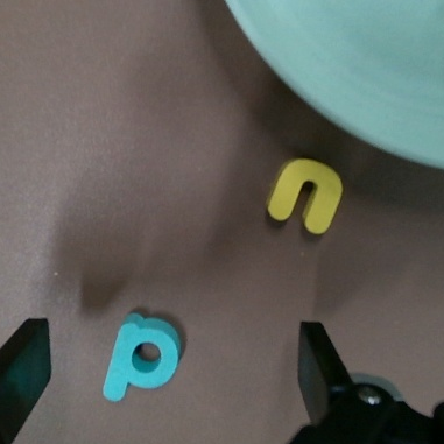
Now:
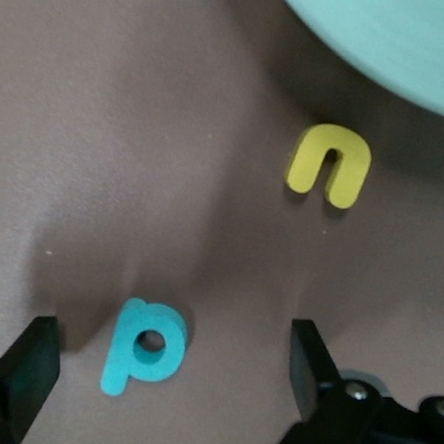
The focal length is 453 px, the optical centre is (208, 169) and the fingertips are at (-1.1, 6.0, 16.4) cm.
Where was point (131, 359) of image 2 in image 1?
[130, 368]
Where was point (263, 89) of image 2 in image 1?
[246, 126]
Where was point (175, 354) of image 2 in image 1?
[169, 364]
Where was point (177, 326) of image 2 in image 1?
[171, 339]
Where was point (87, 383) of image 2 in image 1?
[91, 390]
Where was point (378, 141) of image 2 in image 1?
[348, 174]
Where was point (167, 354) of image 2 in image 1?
[162, 363]
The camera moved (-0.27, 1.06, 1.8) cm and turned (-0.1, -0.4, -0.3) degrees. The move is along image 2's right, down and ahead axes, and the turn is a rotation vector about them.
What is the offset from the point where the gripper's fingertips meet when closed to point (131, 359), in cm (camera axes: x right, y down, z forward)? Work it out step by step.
In image 1: (130, 368)
Lens distortion: small
With the camera's turn undone = (130, 368) rotated by (0.1, 0.4, 0.3) degrees = (132, 366)
Shift in y = 366 - 359 = 7 px, too small to triangulate
Estimated depth ≈ 15.0 cm
Right of the camera = (x - centre x) × depth / focal length = (131 - 208) × 15.0 / 453 = -2.5 cm
Down from the camera = (y - centre y) × depth / focal length = (359 - 169) × 15.0 / 453 = 6.3 cm
From the fingertips = (right, down, depth) - fingertips = (-2.5, 6.3, 15.0) - (-1.1, 6.0, 16.4) = (-1.4, 0.3, -1.4) cm
Between the fingers? yes
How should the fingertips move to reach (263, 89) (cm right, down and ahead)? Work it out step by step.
In image 1: (246, 126)
Lens distortion: small
With the camera's turn undone = (246, 126) rotated by (0.1, 0.4, 0.3) degrees = (249, 125)
Shift in y = 125 - 89 = 36 px
Pixels from centre = 125 - 169 = -44 px
Depth = (focal length × move down - pixels from centre × move ahead) / shift = (453 × 1.06 - (-44) × 1.8) / 36 = (480.18 - (-79.2)) / 36 = 559.38 / 36 = 15.5 cm
Right of the camera = (x - centre x) × depth / focal length = (263 - 208) × 15.5 / 453 = 1.9 cm
Down from the camera = (y - centre y) × depth / focal length = (89 - 169) × 15.5 / 453 = -2.7 cm
From the fingertips = (right, down, depth) - fingertips = (1.9, -2.7, 15.5) - (-1.1, 6.0, 16.4) = (3.0, -8.7, -0.9) cm
Between the fingers? no
